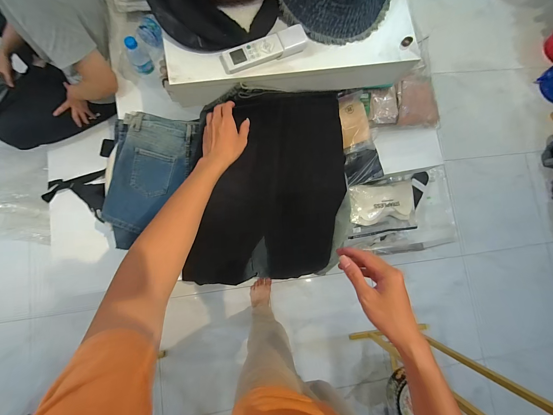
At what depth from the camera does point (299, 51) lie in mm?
584

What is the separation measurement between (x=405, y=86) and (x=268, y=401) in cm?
97.7

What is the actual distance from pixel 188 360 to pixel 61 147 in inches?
45.00

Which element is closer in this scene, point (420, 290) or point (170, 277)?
point (170, 277)

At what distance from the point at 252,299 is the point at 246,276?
349 millimetres

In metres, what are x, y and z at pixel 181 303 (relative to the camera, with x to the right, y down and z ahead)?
(-0.501, 0.505, 1.307)

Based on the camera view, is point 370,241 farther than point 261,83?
Yes

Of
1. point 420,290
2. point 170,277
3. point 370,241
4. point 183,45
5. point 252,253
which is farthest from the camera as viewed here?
point 420,290

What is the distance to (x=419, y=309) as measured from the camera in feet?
5.095

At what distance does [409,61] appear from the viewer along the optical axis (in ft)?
2.012

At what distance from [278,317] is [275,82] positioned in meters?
1.171

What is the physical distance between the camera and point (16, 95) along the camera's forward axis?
3.219 ft

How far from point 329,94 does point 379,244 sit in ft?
2.363

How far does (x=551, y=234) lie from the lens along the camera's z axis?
1597 millimetres

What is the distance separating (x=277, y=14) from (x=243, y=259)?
773mm

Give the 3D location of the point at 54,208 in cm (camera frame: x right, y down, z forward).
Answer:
(-91.0, 0.5, 101.6)

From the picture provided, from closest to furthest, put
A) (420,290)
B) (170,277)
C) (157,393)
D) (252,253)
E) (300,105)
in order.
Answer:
(170,277)
(300,105)
(252,253)
(157,393)
(420,290)

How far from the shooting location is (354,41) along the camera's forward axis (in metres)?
0.599

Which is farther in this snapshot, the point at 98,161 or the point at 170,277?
the point at 98,161

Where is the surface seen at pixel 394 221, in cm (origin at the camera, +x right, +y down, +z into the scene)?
(49.0, 5.6, 103.5)

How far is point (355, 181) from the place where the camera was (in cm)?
84.5

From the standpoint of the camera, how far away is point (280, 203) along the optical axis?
839mm

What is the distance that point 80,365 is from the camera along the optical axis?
0.714 feet
